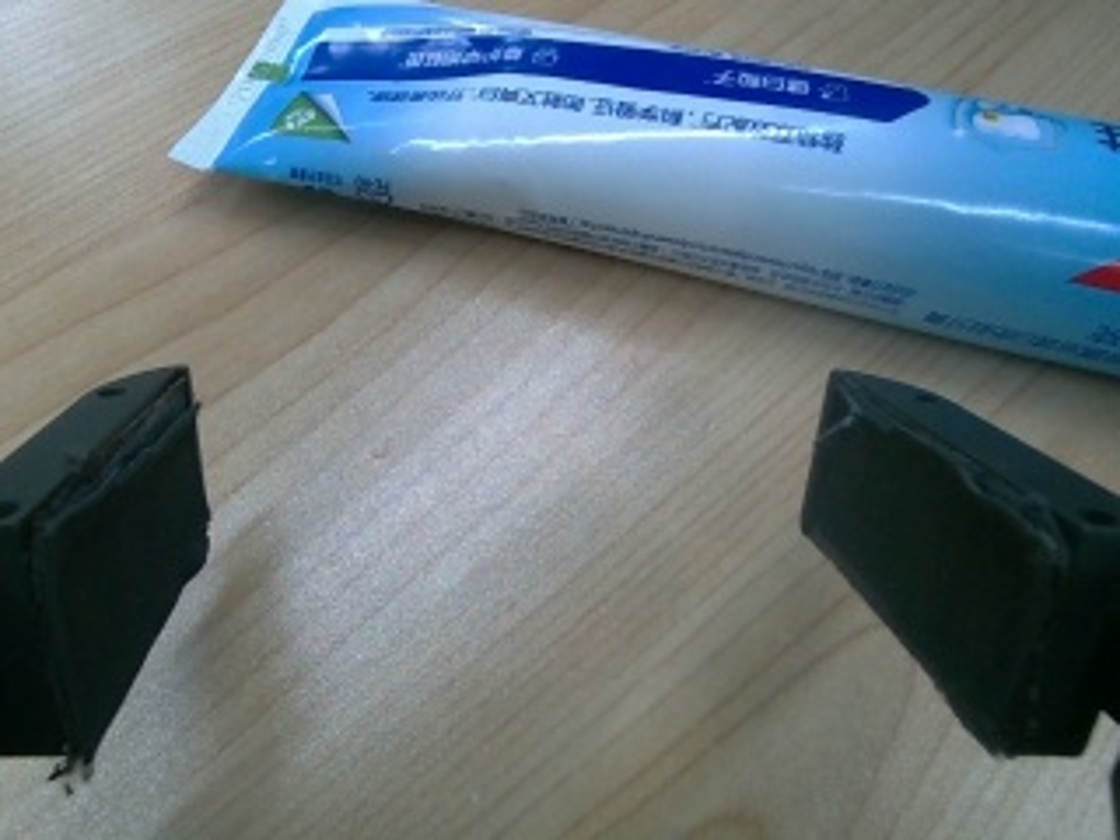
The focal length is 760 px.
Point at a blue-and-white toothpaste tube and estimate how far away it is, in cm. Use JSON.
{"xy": [974, 218], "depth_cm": 11.5}
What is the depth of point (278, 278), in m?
0.141
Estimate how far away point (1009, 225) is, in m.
0.114
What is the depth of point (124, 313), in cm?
13.6
